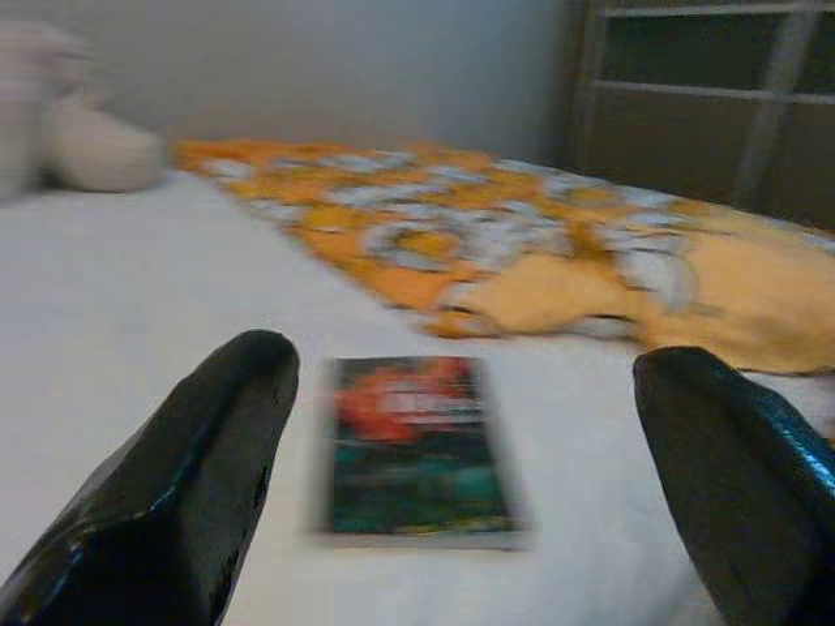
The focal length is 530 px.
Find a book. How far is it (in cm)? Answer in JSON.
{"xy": [419, 476], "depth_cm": 38.3}
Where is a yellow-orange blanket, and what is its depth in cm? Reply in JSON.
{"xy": [485, 244], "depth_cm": 78.6}
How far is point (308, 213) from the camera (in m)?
0.900
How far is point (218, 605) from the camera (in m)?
0.073
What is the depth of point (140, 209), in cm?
89.3
